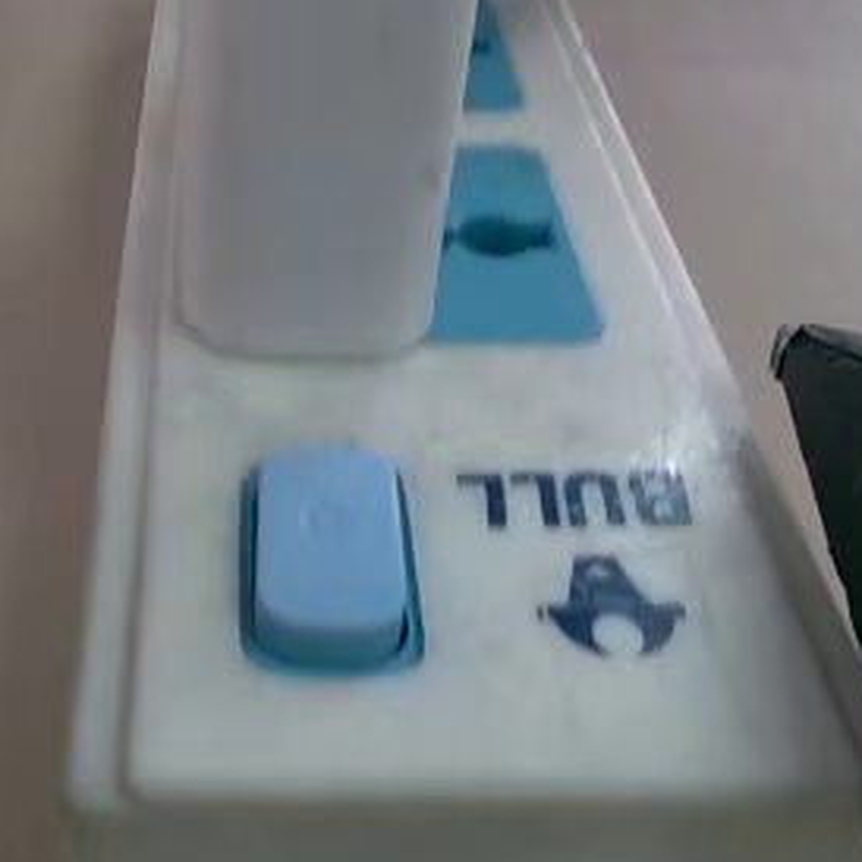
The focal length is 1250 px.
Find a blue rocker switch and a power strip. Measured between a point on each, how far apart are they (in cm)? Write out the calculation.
Blue rocker switch: pixel (328, 596), depth ≈ 9.1 cm
Power strip: pixel (615, 744), depth ≈ 8.6 cm
Offset in the image plane ≈ 2.2 cm
Depth offset = 9.1 - 8.6 = 0.5 cm
Distance = √(offset in the image plane² + depth offset²) = √(2.2² + 0.5²) = 2.3 cm
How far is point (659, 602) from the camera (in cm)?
9.5
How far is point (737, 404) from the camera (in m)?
0.114
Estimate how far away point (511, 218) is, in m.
0.135
